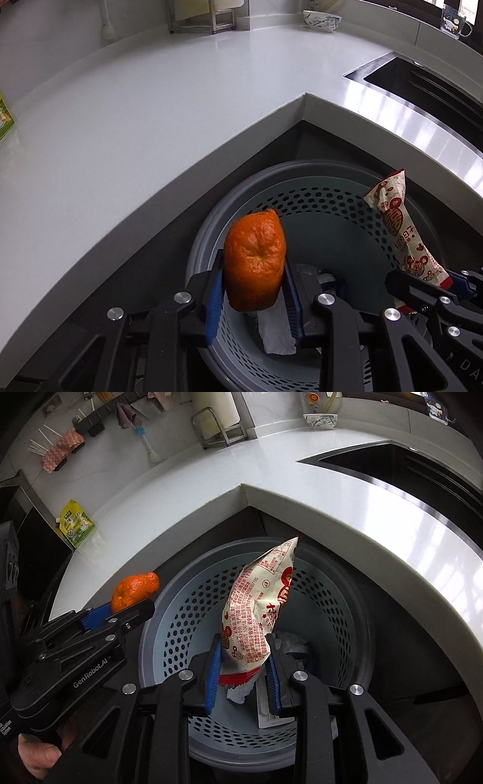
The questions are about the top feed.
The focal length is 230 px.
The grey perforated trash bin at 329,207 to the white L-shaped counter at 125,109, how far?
around 0.285 m
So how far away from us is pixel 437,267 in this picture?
around 0.099 m
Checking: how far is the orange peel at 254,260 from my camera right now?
around 0.096 m
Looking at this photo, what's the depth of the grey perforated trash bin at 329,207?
around 0.283 m
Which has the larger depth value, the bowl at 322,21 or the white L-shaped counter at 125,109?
the bowl
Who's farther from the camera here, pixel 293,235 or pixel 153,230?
pixel 293,235
